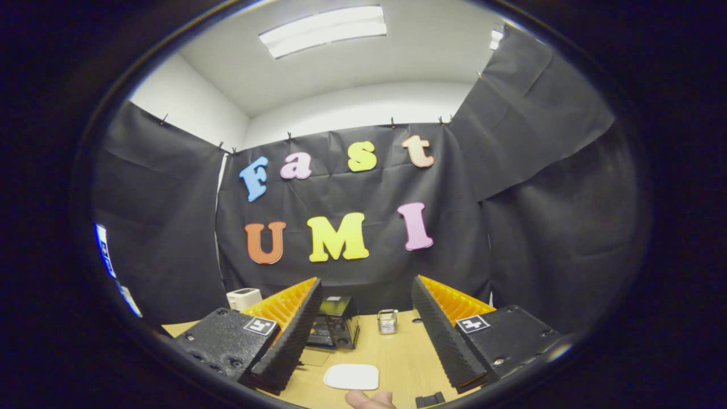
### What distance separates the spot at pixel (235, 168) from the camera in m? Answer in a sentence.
The camera is separated from the spot at pixel (235, 168) by 1.26 m.

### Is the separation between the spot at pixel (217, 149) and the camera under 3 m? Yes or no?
yes

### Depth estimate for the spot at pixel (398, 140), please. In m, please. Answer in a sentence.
The spot at pixel (398, 140) has a depth from the camera of 1.29 m.

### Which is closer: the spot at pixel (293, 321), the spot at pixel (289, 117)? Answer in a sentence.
Of the spot at pixel (293, 321) and the spot at pixel (289, 117), the shallower in depth is the spot at pixel (293, 321).

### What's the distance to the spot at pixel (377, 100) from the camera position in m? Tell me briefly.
The depth of the spot at pixel (377, 100) is 1.96 m.

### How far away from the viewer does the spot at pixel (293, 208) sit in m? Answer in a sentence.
The spot at pixel (293, 208) is at a depth of 1.15 m.

